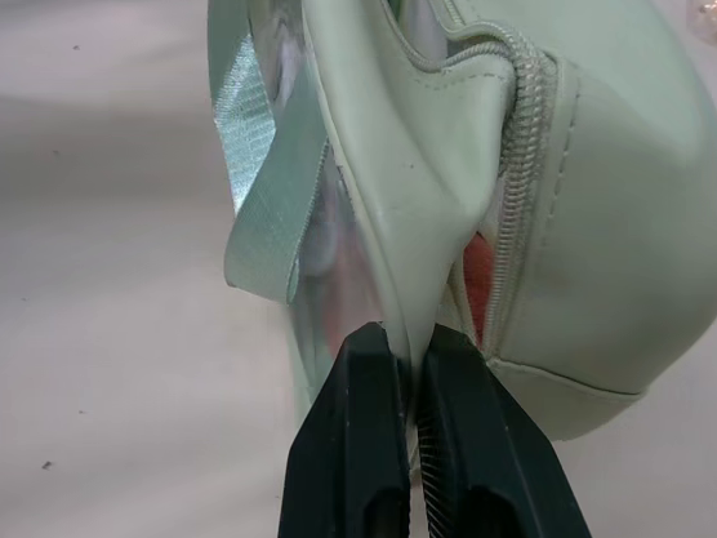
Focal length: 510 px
- nearer the camera, the spot at (x=97, y=401) or the spot at (x=410, y=218): the spot at (x=410, y=218)
- the spot at (x=516, y=230) depth from viewpoint: 8.5 cm
- range the spot at (x=409, y=96) to the spot at (x=504, y=256): 3.2 cm
- measured depth of the spot at (x=426, y=61): 9.0 cm
- viewer distance to the spot at (x=381, y=323): 8.4 cm
- distance camera to the spot at (x=409, y=96): 8.7 cm
